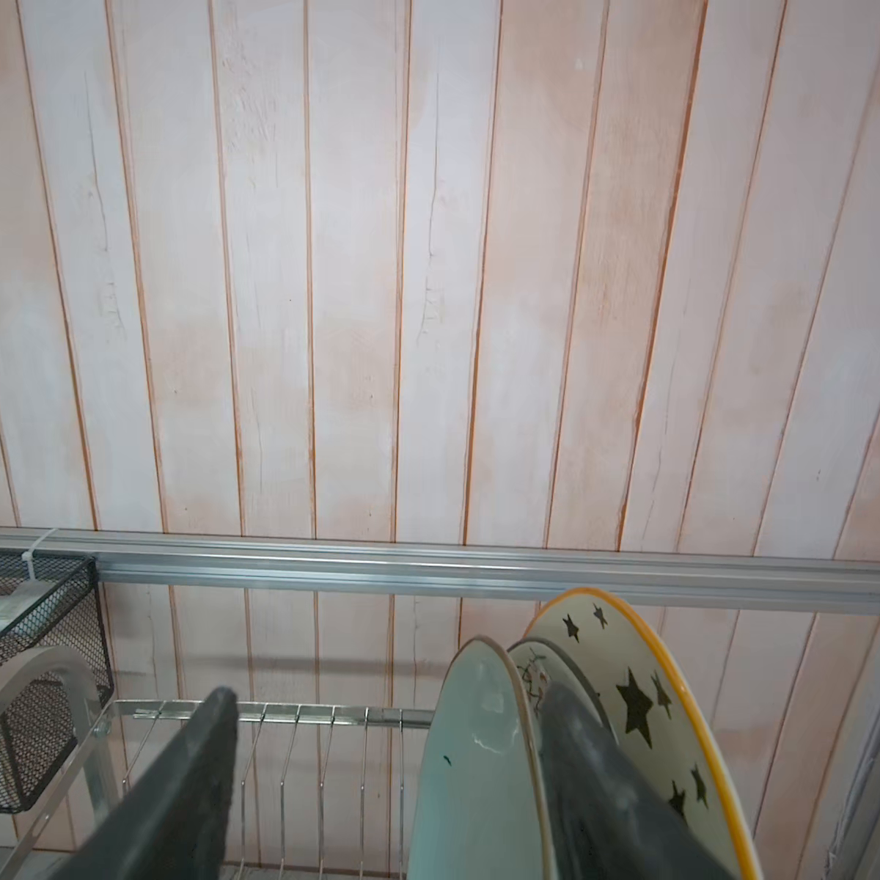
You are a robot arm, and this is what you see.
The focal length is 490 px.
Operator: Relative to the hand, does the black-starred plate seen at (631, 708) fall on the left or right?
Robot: right
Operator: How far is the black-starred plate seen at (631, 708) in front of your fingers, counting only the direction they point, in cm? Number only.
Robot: 7.0
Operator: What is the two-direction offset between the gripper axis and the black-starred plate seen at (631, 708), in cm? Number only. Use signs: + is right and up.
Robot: (9.6, -9.4)
